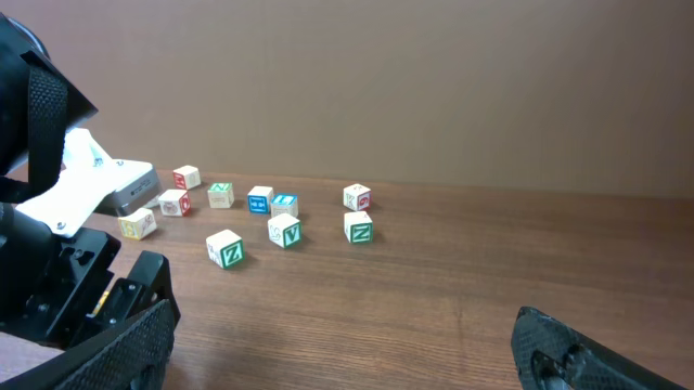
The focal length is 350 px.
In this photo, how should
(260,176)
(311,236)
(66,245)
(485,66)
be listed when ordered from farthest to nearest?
(260,176), (485,66), (311,236), (66,245)

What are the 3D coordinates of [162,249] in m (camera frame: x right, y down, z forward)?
(-0.229, 0.070, 0.443)

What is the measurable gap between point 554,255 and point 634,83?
30.2cm

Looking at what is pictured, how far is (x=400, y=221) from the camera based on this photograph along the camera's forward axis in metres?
0.512

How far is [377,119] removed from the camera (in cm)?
59.1

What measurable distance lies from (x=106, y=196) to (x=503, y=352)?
343 mm

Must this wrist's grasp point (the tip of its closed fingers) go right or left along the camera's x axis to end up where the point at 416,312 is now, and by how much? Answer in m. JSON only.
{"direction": "right", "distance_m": 0.074}

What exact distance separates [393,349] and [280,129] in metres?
0.429

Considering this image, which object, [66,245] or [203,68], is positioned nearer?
[66,245]

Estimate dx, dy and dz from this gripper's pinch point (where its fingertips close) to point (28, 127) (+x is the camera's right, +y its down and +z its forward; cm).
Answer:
(-14.2, -6.5, 6.3)

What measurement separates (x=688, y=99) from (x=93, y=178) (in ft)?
2.456

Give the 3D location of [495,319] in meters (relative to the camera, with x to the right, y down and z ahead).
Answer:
(0.149, 0.123, 0.345)

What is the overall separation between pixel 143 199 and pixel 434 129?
1.491 ft

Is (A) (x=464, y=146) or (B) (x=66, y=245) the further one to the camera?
(A) (x=464, y=146)

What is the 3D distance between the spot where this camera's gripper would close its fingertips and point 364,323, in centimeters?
26.1

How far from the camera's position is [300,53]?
0.559 meters

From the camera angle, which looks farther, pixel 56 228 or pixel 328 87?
pixel 328 87

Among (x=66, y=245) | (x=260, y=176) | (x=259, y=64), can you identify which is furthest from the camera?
(x=260, y=176)

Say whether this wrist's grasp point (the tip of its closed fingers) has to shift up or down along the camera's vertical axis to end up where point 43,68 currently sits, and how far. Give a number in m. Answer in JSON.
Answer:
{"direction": "up", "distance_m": 0.091}

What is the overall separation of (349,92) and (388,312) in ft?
1.202

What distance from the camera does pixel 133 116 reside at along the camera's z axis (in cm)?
64.7

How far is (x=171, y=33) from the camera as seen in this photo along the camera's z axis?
0.571m

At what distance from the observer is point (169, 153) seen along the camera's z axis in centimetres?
67.3

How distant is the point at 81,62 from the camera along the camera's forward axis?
24.13 inches

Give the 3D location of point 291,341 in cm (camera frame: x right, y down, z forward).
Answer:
(-4.7, 13.4, 31.8)

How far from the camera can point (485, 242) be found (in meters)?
0.465

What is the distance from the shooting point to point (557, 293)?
37.8 cm
